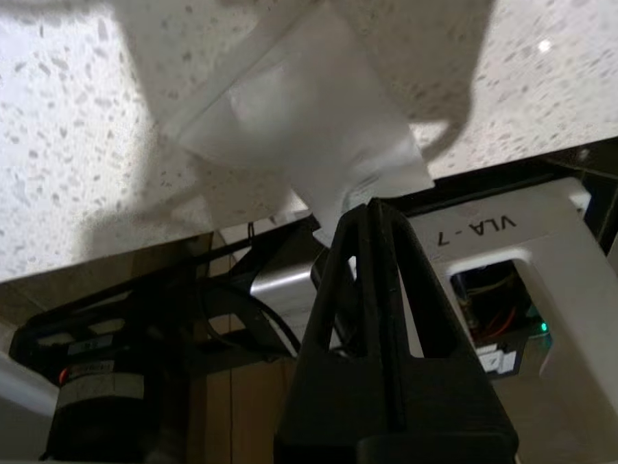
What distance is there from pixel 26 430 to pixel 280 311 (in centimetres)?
84.3

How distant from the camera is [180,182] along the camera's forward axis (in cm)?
18.8

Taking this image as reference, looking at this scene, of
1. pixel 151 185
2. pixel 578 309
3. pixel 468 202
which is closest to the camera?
pixel 151 185

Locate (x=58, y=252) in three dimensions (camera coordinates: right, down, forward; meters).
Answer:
(-0.116, 0.010, 0.211)

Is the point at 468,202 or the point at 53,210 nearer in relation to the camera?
the point at 53,210

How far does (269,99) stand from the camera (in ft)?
0.520

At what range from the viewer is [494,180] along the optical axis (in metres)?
0.347

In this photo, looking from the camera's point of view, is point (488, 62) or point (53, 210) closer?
point (488, 62)

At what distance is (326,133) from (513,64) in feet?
0.244

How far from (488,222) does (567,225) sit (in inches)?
2.16

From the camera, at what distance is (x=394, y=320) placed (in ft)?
0.300

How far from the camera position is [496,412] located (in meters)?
0.071

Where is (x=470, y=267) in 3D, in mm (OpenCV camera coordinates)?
(117, 26, 317)

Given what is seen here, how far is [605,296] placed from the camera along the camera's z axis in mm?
273

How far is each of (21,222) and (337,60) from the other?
0.486 ft

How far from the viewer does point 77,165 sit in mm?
176

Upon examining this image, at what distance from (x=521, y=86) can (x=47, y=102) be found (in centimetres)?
17.2

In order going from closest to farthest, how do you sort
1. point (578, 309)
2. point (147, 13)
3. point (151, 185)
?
point (147, 13) → point (151, 185) → point (578, 309)

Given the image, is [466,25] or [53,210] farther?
[53,210]

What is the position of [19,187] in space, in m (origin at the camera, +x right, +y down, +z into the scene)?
(-0.114, -0.017, 0.180)

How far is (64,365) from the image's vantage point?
14.99 inches

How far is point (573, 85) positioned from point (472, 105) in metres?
0.041

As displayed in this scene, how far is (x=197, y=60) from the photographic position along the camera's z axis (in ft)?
0.499
